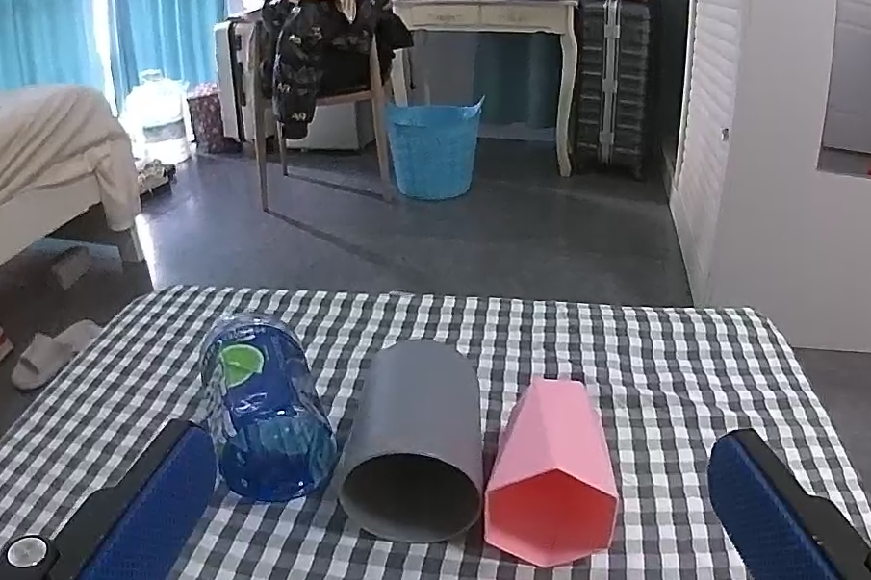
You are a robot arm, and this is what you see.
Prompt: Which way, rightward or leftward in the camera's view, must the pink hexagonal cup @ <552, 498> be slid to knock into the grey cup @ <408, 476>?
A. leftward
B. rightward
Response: A.

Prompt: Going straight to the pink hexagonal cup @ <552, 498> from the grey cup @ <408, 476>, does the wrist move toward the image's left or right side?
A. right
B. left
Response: A.

